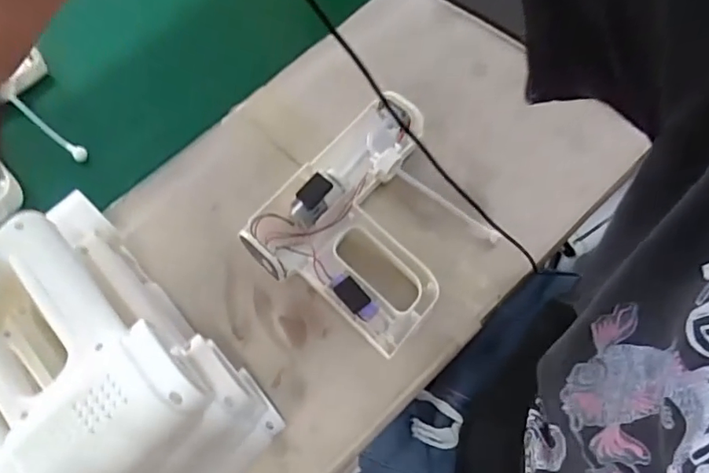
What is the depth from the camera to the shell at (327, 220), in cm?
51.4
